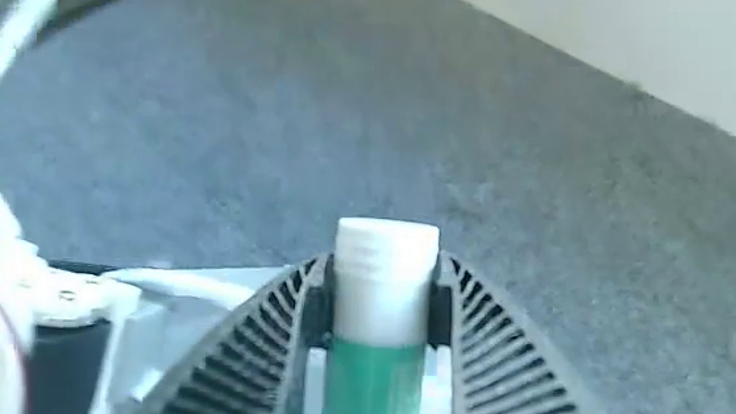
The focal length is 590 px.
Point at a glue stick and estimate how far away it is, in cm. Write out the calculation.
Position in the image: (385, 259)
Edges: (334, 342), (424, 351)
Size in pixels = √((424 - 334)² + (351 - 342)²) = 90 px
True size ≈ 1.8 cm
Distance = focal length × true size / size in pixels = 590 × 1.8 / 90 = 11.8 cm
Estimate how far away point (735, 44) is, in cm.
42.0
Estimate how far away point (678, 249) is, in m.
0.41
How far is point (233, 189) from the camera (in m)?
0.46
